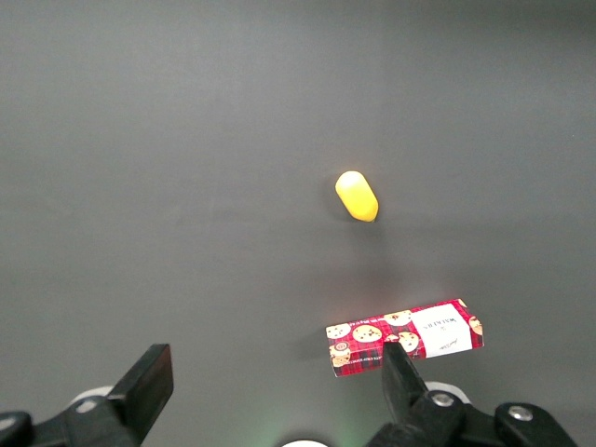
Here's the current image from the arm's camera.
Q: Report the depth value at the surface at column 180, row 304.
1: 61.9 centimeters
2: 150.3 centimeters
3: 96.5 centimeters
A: 1
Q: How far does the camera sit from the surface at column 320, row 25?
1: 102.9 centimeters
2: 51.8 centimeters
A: 2
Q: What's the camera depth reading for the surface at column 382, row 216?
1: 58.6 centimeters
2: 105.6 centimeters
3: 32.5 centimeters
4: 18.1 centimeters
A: 1
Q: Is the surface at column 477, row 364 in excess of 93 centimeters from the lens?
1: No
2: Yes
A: 1
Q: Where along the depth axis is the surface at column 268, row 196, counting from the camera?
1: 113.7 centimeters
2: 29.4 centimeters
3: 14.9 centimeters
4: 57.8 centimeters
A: 4
